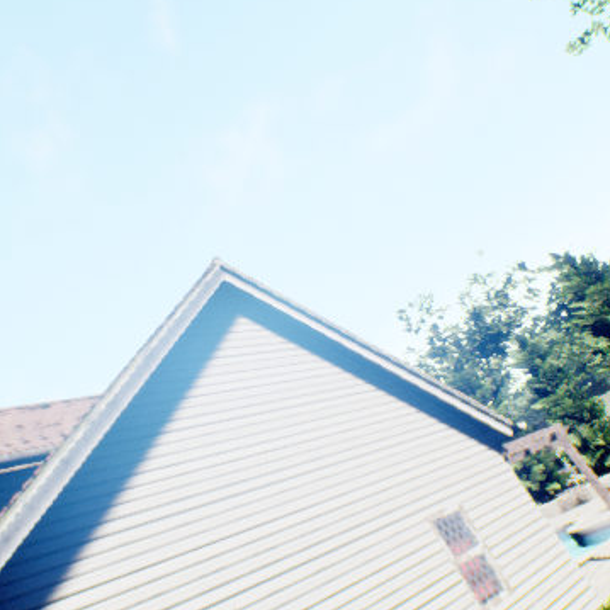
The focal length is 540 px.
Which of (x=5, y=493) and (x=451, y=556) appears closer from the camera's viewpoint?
(x=5, y=493)

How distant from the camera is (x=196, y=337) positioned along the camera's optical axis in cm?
887

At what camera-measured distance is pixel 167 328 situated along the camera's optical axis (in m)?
7.95

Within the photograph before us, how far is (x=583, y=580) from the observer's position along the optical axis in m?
10.4

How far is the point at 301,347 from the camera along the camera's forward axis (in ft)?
33.6

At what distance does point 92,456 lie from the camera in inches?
257

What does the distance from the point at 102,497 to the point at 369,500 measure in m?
4.30

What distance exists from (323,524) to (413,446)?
2926mm

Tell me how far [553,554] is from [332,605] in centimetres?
534

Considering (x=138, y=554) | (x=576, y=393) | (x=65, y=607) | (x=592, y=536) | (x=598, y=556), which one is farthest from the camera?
(x=576, y=393)

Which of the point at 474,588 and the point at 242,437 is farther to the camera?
the point at 474,588

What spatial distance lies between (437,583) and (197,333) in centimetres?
538

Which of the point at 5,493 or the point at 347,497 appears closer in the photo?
the point at 5,493

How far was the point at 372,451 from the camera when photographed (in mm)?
9501

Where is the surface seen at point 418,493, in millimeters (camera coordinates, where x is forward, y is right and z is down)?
(9460, 1880, 3263)

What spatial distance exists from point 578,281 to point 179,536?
35837mm

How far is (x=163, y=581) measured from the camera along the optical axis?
238 inches

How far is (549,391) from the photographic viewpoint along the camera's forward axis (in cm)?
3860

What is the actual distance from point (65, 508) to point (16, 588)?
968 mm

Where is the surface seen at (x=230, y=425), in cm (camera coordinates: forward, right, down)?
(808, -118, 185)

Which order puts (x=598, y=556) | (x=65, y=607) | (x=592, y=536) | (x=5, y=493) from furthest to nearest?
(x=592, y=536), (x=598, y=556), (x=5, y=493), (x=65, y=607)

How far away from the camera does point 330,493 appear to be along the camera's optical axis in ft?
27.4

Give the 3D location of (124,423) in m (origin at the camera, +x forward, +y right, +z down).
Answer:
(7.08, -2.48, 1.64)
